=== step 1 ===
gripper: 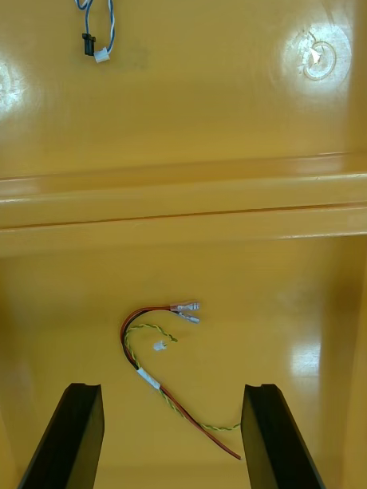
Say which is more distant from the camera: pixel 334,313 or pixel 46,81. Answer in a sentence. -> Given pixel 334,313 and pixel 46,81, the farther one from the lens is pixel 334,313.
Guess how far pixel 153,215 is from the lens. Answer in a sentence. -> From the lens, pixel 153,215 is about 6.0 in away.
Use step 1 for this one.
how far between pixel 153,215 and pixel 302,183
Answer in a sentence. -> The distance from pixel 153,215 to pixel 302,183 is 2.9 in.
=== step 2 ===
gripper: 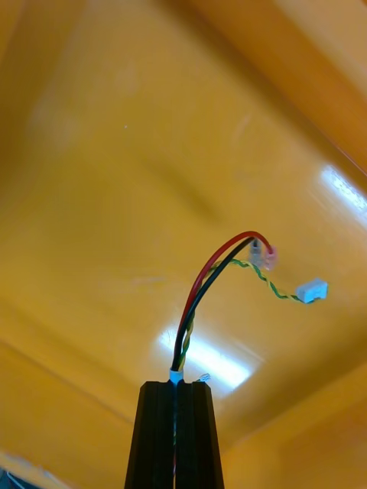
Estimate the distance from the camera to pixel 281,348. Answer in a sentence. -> Judging by eye, pixel 281,348 is 8.7 in from the camera.
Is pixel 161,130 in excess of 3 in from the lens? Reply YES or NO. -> YES
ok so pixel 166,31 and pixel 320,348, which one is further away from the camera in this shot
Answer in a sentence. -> Of pixel 166,31 and pixel 320,348, the camera is farther from pixel 320,348.
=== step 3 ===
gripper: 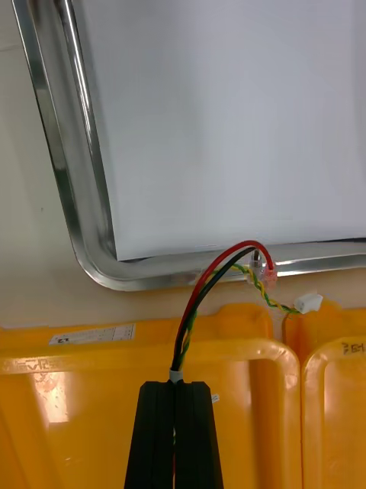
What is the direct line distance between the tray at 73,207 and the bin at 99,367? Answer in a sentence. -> A straight line from the tray at 73,207 to the bin at 99,367 would be 4.5 in long.
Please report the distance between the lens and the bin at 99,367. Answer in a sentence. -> From the viewpoint of this photo, the bin at 99,367 is 8.2 in away.
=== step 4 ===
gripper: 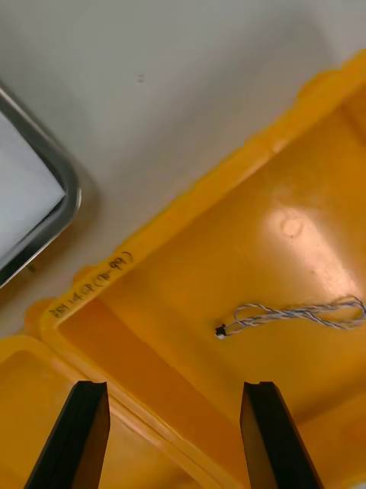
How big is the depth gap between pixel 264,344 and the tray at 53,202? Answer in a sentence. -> The extra depth of pixel 264,344 over the tray at 53,202 is 2.9 in.
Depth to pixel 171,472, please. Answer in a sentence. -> Pixel 171,472 has a depth from the camera of 15.3 in.
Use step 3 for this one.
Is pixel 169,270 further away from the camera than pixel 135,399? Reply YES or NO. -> NO
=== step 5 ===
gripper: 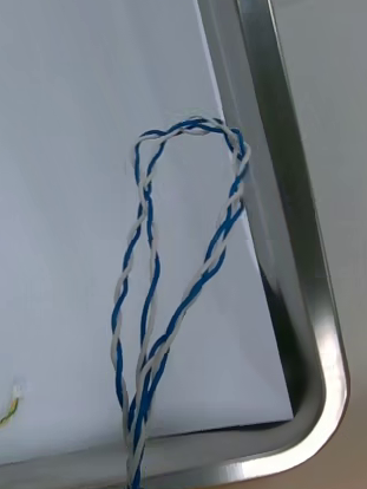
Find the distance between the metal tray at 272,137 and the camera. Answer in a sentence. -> The distance from the camera to the metal tray at 272,137 is 6.8 in.
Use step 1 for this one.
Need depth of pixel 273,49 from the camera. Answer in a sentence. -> The camera is separated from pixel 273,49 by 7.4 in.
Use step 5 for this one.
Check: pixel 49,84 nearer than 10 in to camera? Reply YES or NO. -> YES
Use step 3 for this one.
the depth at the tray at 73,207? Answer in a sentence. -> Relative to the camera, the tray at 73,207 sits at a depth of 8.5 in.
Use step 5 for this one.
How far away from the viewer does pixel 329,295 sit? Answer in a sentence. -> Along the camera's viewing axis, pixel 329,295 is 7.2 in out.
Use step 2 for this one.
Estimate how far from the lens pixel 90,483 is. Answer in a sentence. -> From where the picture was taken, pixel 90,483 is about 8.7 in away.
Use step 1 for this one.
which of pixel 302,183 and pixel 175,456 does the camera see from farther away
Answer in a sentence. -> Checking pixel 302,183 against pixel 175,456, the farther from the camera turns out to be pixel 175,456.
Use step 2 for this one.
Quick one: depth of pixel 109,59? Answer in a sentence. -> Judging by eye, pixel 109,59 is 6.0 in from the camera.
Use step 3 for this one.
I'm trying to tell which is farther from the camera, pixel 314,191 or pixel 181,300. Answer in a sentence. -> Looking at pixel 314,191 and pixel 181,300, the one further back is pixel 181,300.
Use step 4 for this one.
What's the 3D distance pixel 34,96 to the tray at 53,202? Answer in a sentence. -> The distance from pixel 34,96 to the tray at 53,202 is 3.2 in.
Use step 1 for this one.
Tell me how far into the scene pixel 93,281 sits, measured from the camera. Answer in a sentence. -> The camera's distance to pixel 93,281 comes out to 9.1 in.
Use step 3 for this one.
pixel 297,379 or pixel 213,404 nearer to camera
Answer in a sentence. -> Out of pixel 297,379 and pixel 213,404, closest to the camera is pixel 297,379.
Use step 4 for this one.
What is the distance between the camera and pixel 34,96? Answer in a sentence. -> Relative to the camera, pixel 34,96 sits at a depth of 8.9 in.
